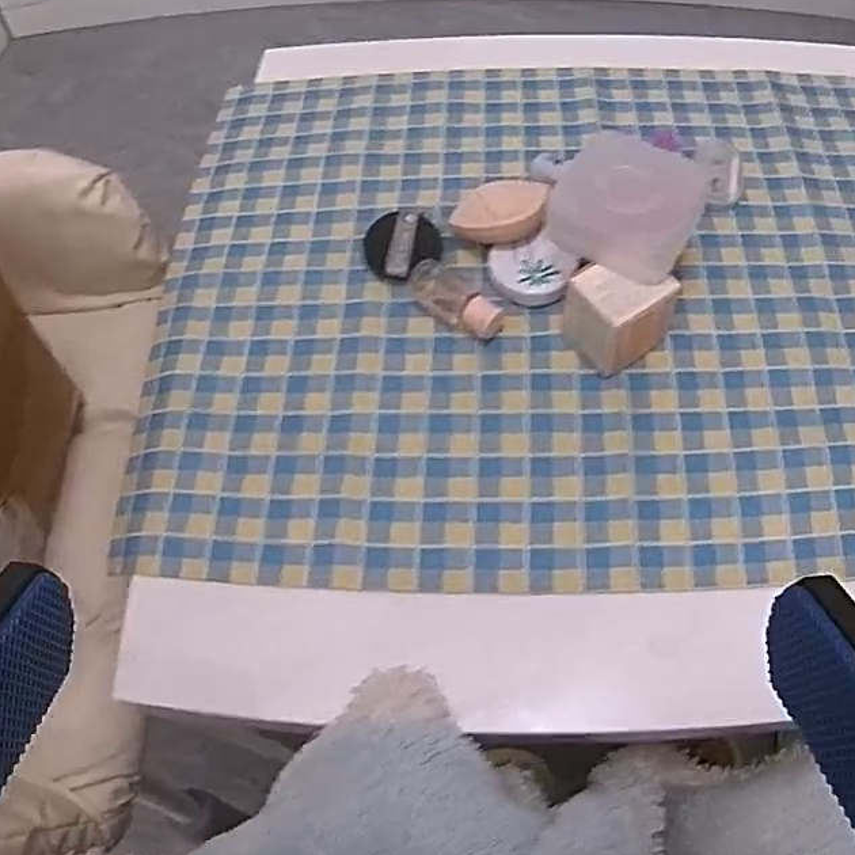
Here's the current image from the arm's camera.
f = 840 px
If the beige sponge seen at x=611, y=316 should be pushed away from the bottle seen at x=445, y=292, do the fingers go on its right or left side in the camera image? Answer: Left
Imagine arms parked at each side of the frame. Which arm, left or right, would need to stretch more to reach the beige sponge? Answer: Left
